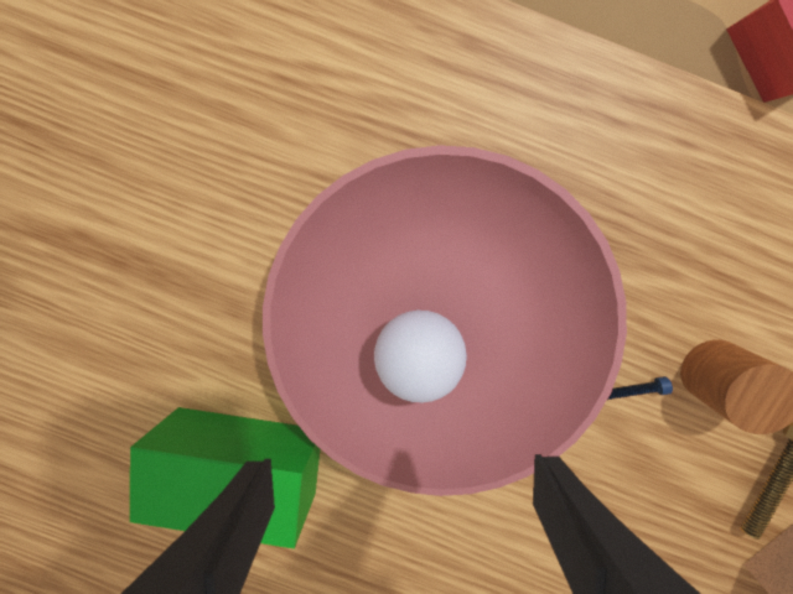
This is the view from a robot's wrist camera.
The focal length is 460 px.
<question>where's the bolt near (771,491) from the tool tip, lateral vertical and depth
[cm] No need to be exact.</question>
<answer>16 cm to the right, 6 cm down, 9 cm forward</answer>
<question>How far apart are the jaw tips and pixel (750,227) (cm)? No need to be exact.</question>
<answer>18 cm</answer>
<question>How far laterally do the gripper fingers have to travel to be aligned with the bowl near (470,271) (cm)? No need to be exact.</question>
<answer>3 cm to the right</answer>
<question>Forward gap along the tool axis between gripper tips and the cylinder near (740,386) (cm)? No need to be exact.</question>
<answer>7 cm</answer>
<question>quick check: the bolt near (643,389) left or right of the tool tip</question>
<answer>Right</answer>
